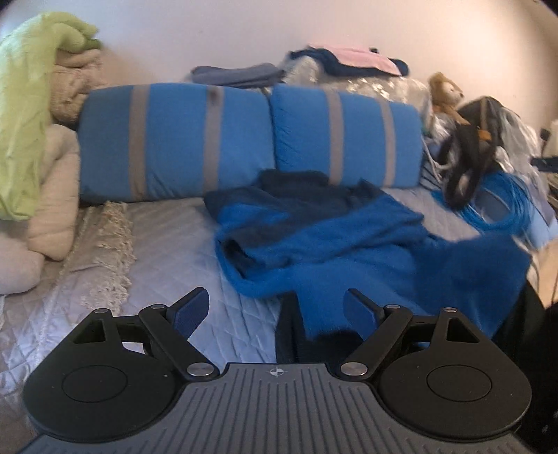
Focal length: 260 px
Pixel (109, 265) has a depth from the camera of 15.2 in.
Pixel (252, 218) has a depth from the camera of 19.5 in.
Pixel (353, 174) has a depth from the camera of 30.3 in.
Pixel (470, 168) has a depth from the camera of 29.1 in.
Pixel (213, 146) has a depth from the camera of 24.6 in.
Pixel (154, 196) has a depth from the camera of 24.1 in.
